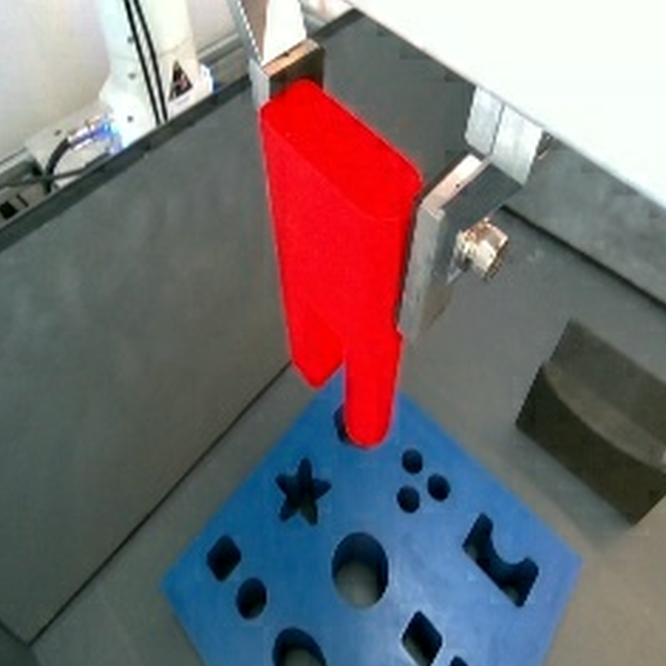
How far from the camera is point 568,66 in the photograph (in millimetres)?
66

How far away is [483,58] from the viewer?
7.5 cm

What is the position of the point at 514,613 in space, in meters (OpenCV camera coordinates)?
(0.130, 0.152, 0.319)

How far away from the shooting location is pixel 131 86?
56.1cm

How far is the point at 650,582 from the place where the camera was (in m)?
0.378

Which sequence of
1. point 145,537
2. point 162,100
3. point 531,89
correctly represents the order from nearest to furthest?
1. point 531,89
2. point 145,537
3. point 162,100

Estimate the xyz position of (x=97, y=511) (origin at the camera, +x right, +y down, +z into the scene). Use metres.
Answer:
(-0.204, 0.116, 0.377)

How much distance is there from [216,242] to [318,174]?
1.122ft

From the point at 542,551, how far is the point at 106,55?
0.907 meters

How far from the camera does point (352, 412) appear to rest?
0.179 metres

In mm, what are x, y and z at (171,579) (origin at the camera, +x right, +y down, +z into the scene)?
(-122, 140, 331)

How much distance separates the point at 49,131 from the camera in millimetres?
706

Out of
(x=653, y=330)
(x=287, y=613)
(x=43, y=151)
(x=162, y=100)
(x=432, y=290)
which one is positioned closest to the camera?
(x=432, y=290)

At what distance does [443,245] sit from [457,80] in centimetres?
60.2

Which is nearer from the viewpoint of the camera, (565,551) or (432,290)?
(432,290)

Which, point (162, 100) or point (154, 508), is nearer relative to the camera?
point (154, 508)

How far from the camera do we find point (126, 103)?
575 millimetres

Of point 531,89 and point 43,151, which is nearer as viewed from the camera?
point 531,89

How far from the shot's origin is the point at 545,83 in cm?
6.9

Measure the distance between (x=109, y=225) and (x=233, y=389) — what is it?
0.163 m

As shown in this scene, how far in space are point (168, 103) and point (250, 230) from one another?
223 millimetres

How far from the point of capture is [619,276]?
1.794 ft

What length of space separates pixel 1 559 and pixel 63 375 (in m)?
0.115
